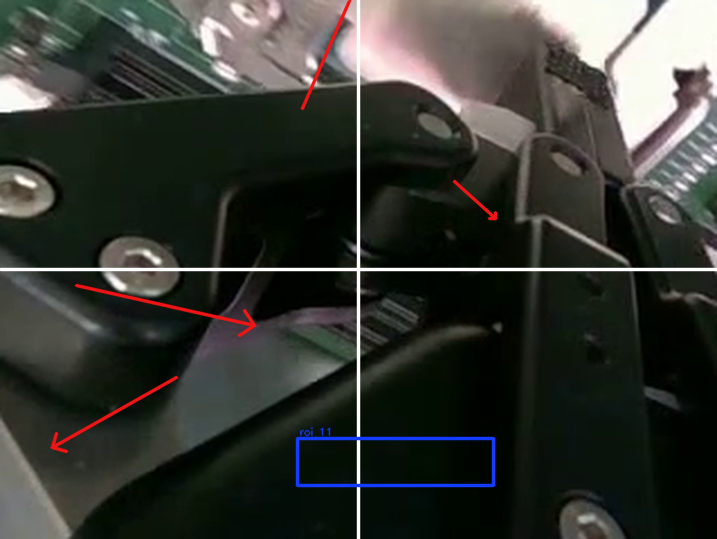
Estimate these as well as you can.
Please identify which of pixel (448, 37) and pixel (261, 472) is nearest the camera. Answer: pixel (261, 472)
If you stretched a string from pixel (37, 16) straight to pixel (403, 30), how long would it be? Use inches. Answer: 2.7 inches
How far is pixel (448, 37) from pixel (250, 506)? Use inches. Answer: 4.1 inches
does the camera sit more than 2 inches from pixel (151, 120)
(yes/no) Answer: yes
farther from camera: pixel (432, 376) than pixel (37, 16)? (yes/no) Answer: no
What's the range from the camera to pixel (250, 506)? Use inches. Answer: 2.6 inches
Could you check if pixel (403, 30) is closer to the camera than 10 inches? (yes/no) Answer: yes
